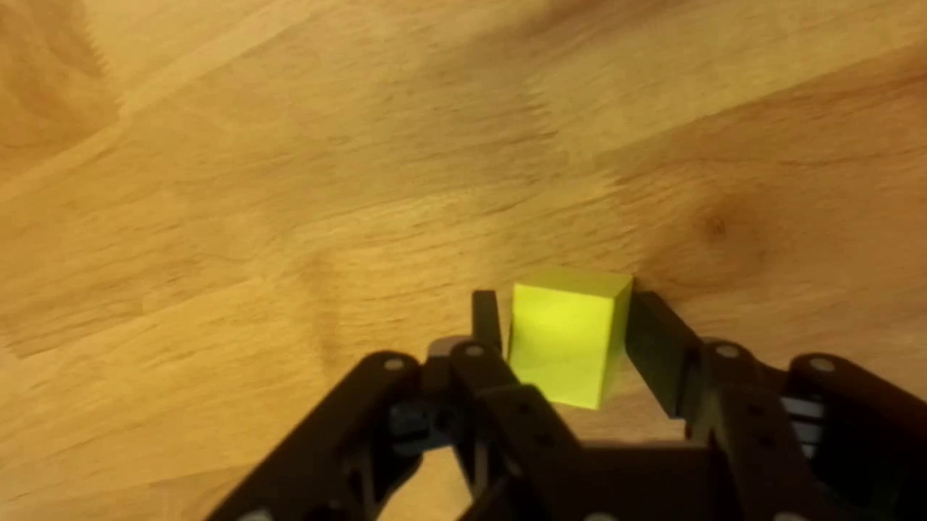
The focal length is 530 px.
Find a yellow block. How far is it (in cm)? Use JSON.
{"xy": [571, 301], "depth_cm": 14.5}
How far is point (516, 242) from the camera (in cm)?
17.7
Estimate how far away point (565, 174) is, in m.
0.167
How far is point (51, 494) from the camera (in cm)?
28.4
